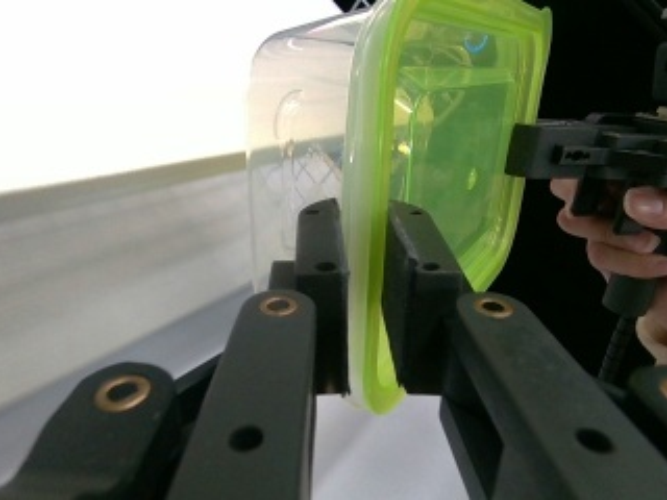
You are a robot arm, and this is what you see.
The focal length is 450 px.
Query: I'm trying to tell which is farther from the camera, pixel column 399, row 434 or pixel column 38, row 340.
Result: Pixel column 399, row 434.
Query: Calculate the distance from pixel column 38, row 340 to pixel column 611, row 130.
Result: 357 mm.
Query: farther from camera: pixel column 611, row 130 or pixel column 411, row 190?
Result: Pixel column 611, row 130.
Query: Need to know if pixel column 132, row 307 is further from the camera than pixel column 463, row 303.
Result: Yes.
